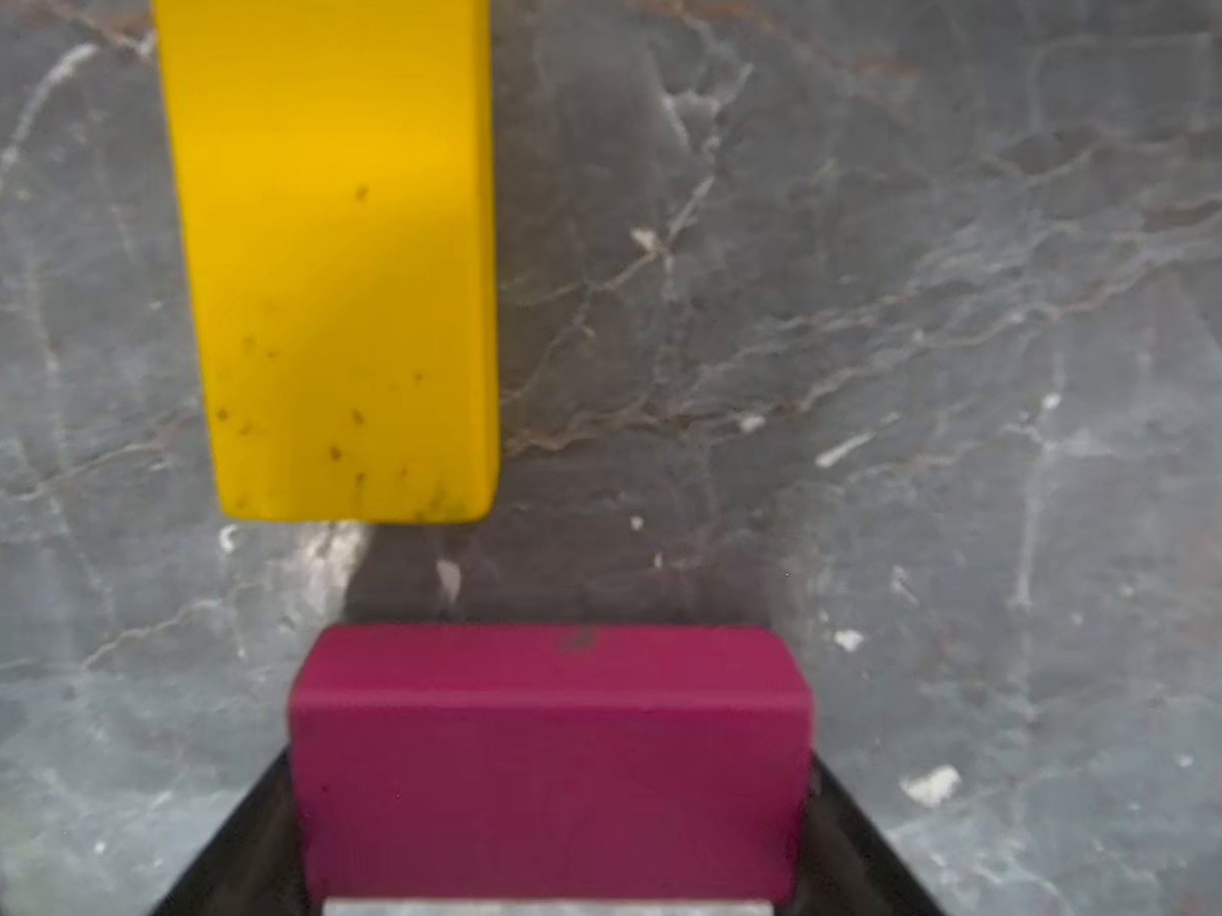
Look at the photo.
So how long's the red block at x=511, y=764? The true length of the red block at x=511, y=764, not its pixel size, is 6.0cm.
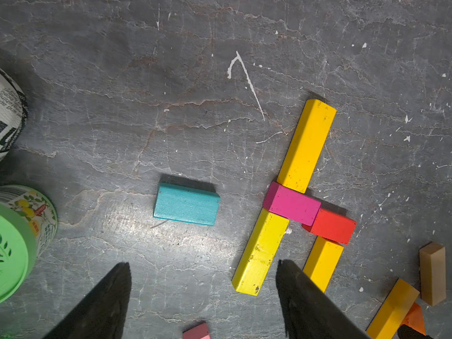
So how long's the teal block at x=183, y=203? The true length of the teal block at x=183, y=203, not its pixel size, is 6.0cm.
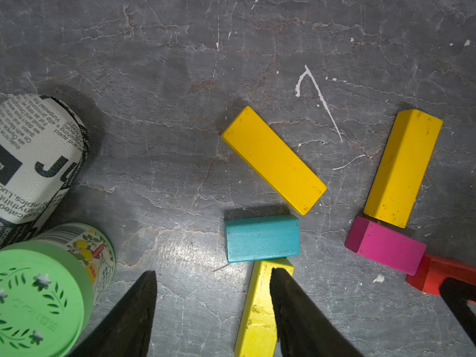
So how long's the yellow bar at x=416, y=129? The true length of the yellow bar at x=416, y=129, not its pixel size, is 9.0cm.
